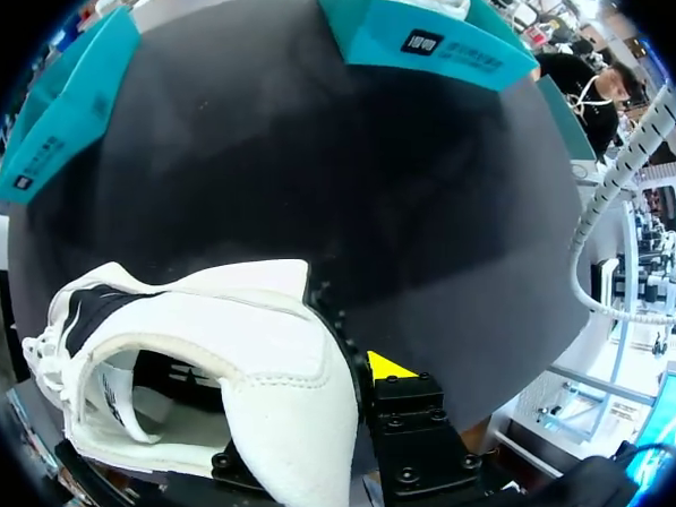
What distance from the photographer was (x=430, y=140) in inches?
11.94

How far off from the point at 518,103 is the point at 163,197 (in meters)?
0.725

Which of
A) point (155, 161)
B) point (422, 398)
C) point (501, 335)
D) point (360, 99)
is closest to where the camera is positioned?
point (422, 398)

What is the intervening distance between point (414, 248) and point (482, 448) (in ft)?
6.581

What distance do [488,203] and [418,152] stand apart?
142 millimetres

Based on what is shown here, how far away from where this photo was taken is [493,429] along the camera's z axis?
3.664 ft

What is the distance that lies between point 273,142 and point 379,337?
274 millimetres

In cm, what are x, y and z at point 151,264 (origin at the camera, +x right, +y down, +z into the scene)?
(-23.3, 1.0, 23.0)

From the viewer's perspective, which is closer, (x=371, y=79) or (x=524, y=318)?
(x=371, y=79)

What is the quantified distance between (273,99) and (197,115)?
0.108 metres

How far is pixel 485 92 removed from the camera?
340 millimetres

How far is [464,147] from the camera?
0.315 m

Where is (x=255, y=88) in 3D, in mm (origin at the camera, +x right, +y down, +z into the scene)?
(-116, -231, 260)

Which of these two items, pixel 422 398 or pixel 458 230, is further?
pixel 458 230

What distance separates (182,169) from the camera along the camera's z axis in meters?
0.241

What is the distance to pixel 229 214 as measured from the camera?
0.251 m

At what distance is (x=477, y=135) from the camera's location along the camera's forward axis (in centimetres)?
32.4

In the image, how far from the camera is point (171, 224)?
0.777ft

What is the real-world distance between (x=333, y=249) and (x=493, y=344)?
11.96 inches

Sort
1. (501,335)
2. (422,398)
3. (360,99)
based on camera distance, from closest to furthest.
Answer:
1. (422,398)
2. (360,99)
3. (501,335)

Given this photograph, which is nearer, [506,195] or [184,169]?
[184,169]

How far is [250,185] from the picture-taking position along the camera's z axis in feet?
0.843

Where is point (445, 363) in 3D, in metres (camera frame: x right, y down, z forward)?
(0.155, 0.158, 0.292)
